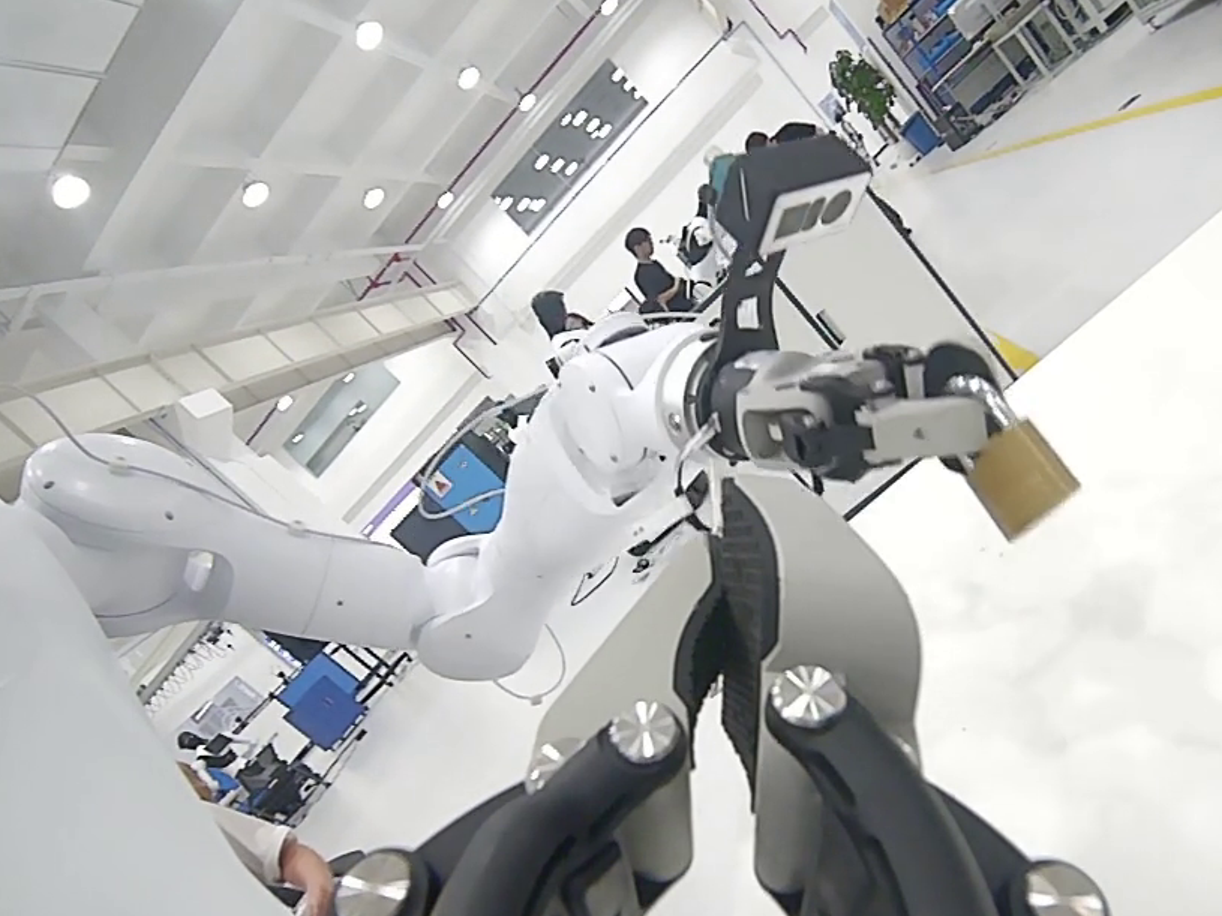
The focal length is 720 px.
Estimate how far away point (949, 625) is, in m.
0.475
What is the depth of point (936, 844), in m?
0.070
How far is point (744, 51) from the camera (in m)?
5.819
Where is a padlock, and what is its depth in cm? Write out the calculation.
Position in the image: (1015, 472)
Opposite edges: (988, 440), (1046, 515)
Size in the image = sqrt((1046 - 988)^2 + (515 - 440)^2) = 95 px
Real size ≈ 3.5 cm
Depth = focal length * real size / size in the image = 720 * 3.5 / 95 = 26.5 cm
